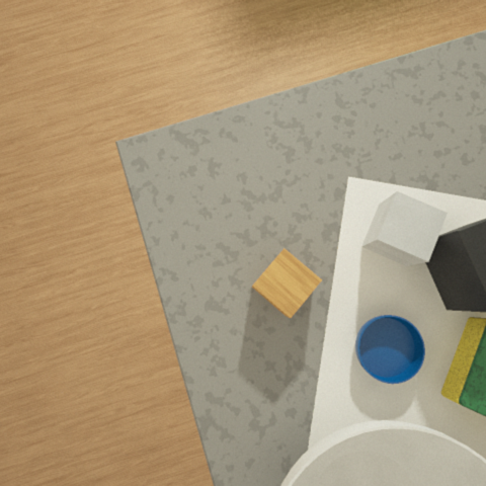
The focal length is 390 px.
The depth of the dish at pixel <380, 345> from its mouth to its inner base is 1.4 centimetres.
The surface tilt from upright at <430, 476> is 42°.
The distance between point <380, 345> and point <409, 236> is 9.6 centimetres.
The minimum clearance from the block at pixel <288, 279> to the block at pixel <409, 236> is 5.3 centimetres.
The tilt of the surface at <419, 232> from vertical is 90°.
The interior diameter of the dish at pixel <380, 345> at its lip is 5.1 centimetres.
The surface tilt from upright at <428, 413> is 90°.
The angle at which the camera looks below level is 82°.
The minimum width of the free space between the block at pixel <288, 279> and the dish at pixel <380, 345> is 5.2 centimetres.
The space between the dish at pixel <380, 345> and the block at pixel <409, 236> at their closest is 4.5 centimetres.
